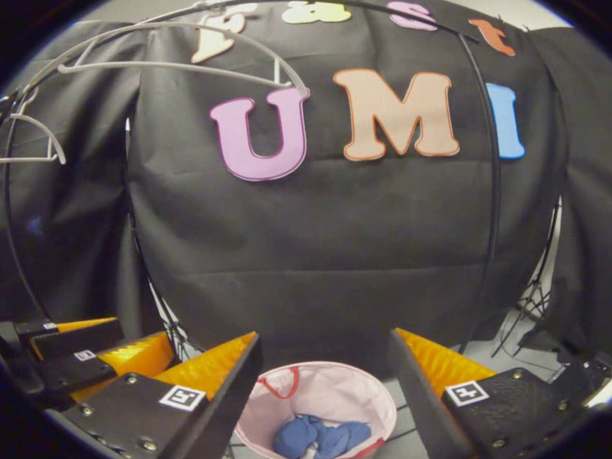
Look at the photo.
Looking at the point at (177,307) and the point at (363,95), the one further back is the point at (177,307).
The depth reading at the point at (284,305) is 738 mm.
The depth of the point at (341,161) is 615 mm.
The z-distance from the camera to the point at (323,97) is 563 mm.
